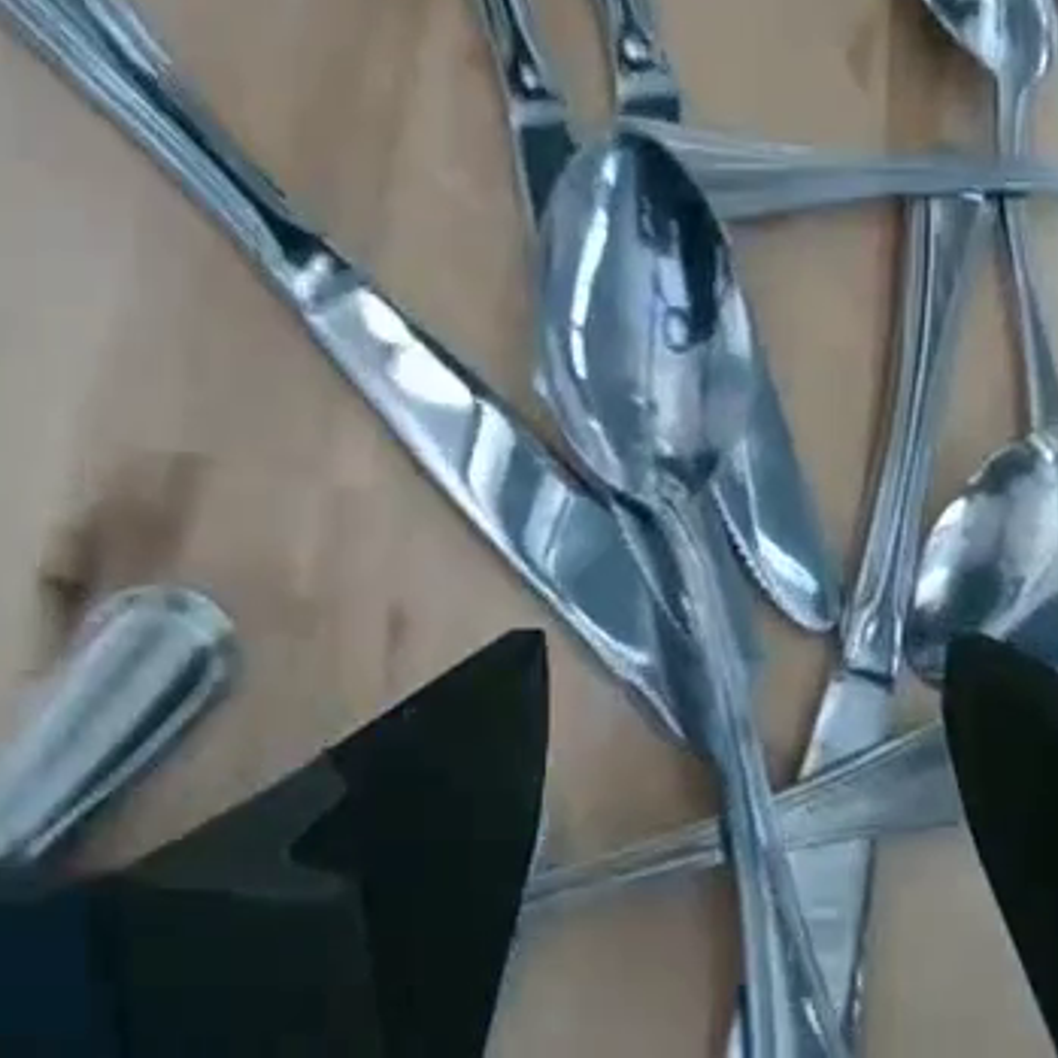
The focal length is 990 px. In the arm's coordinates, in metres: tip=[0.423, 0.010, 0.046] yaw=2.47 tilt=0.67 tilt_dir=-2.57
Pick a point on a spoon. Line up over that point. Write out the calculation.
Spoon: pixel (644, 271)
Going straight down, the gripper lands at: (642, 708)
Gap right in the image ≈ -0.005 m
Gap up in the image ≈ 0.069 m
Image right, in the arm's axes = (cos(yaw), sin(yaw)) = (cos(2.47), sin(2.47)) = (-0.783, 0.622)
Image up, in the arm's axes = (-sin(yaw), cos(yaw)) = (-0.622, -0.783)
Move = gap right * image right + gap up * image up = -0.005 * (-0.783, 0.622) + 0.069 * (-0.622, -0.783) = (-0.039, -0.057) m
New position = tip + move = (0.423, 0.010) + (-0.039, -0.057) = (0.384, -0.047) m
Length of the move = sqrt((-0.039)^2 + (-0.057)^2) = 0.069 m
Already lined up (within 0.02 m)? 0.069 >= 0.02, so no
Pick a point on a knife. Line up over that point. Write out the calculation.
Knife: pixel (425, 392)
Going straight down, the gripper lands at: (642, 708)
Gap right in the image ≈ -0.038 m
Gap up in the image ≈ 0.051 m
Image right, in the arm's axes = (cos(yaw), sin(yaw)) = (cos(2.47), sin(2.47)) = (-0.783, 0.622)
Image up, in the arm's axes = (-sin(yaw), cos(yaw)) = (-0.622, -0.783)
Move = gap right * image right + gap up * image up = -0.038 * (-0.783, 0.622) + 0.051 * (-0.622, -0.783) = (-0.002, -0.064) m
New position = tip + move = (0.423, 0.010) + (-0.002, -0.064) = (0.421, -0.054) m
Length of the move = sqrt((-0.002)^2 + (-0.064)^2) = 0.064 m
Already lined up (within 0.02 m)? 0.064 >= 0.02, so no
